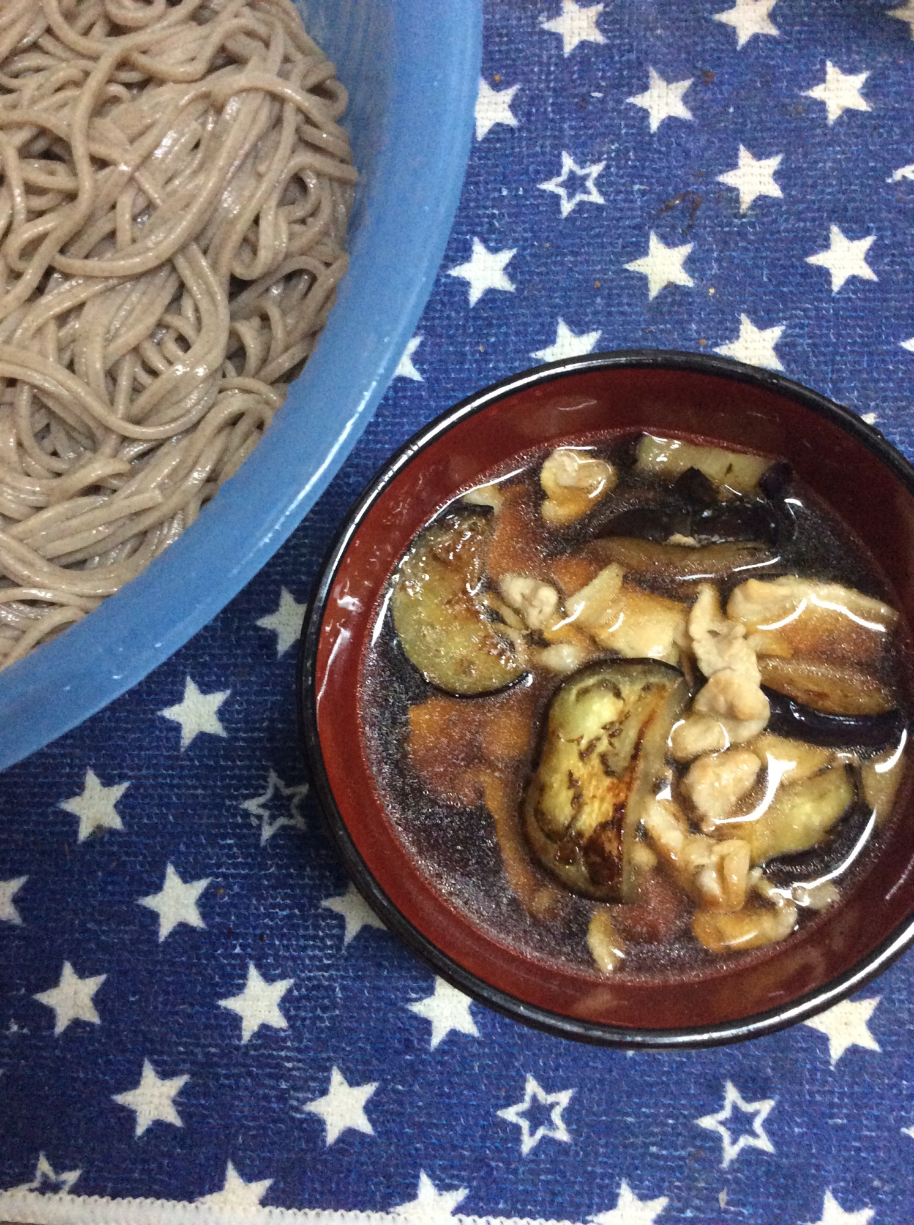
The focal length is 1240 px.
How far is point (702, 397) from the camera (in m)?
0.249
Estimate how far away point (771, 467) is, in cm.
25.6
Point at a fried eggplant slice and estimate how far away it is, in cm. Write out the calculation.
Pixel: (600, 772)
Edges: (569, 887), (632, 659)
Apparent span = sqrt((632 - 569)^2 + (887 - 659)^2) = 237 px
Actual span: about 4.6 cm
Distance = focal length * actual span / apparent span = 1240 * 4.6 / 237 = 24.1 cm
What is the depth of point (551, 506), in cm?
26.2
